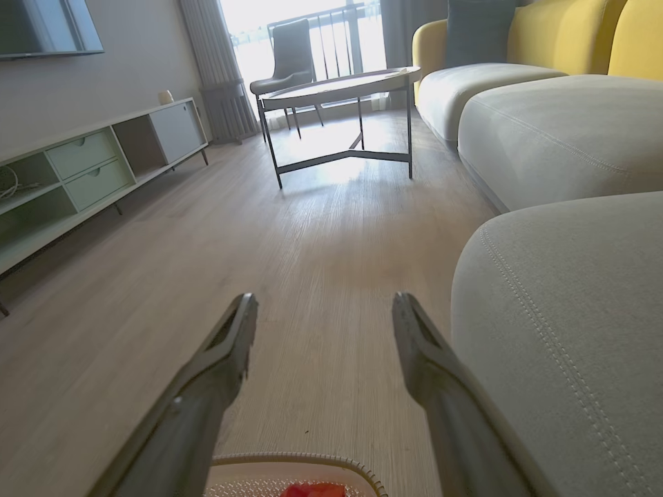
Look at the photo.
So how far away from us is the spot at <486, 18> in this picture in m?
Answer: 2.41 meters.
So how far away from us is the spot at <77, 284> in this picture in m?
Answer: 1.34 meters.
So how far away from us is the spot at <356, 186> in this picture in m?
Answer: 1.69 meters.
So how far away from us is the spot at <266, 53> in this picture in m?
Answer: 3.56 meters.
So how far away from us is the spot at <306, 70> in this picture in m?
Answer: 3.29 meters.
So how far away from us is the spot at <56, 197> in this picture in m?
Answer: 1.53 meters.
